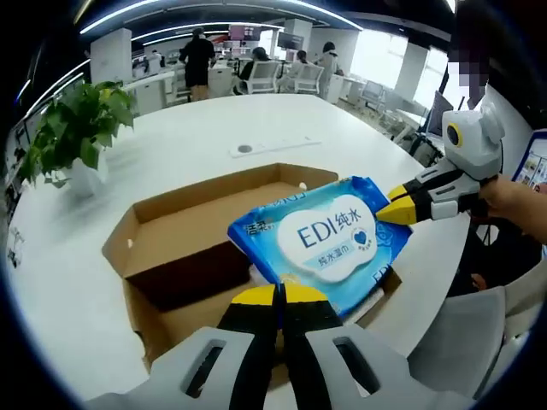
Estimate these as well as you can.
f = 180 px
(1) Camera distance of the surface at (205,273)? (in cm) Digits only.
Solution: 19.9
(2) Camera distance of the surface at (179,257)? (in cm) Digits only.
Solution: 16.4
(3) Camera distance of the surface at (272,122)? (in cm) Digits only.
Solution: 62.2
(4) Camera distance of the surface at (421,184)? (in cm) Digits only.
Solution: 16.3
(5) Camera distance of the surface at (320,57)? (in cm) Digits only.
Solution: 259.6
